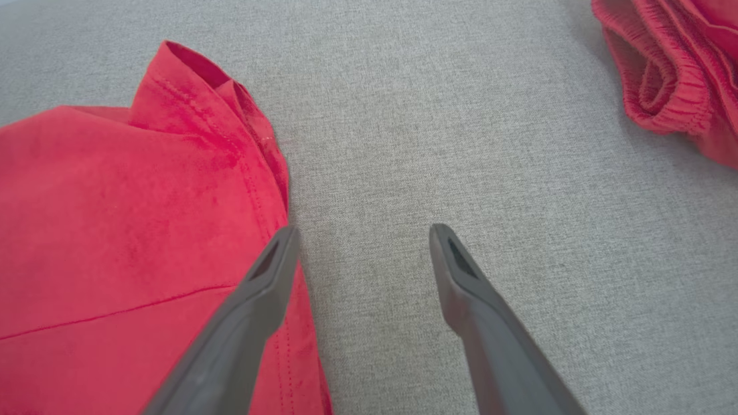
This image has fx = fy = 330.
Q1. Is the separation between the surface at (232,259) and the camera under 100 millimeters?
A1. No

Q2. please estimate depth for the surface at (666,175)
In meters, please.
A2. Approximately 0.173 meters.

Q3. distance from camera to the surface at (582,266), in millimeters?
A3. Around 157 millimeters.

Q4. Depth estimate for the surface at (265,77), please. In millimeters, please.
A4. That's 218 millimeters.

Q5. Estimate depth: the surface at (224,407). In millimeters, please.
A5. Around 59 millimeters.

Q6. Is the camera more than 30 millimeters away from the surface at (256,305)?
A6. Yes

